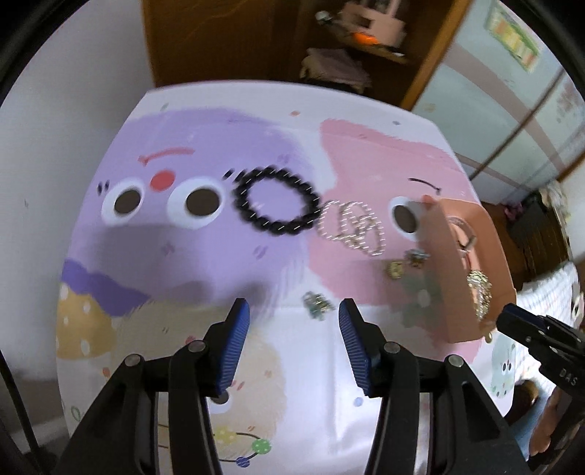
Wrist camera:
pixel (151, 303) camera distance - 7in
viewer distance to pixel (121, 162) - 9in
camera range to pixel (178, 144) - 10in
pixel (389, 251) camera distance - 10in
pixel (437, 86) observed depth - 22in
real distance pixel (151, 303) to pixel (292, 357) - 6in
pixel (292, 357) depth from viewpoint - 7in
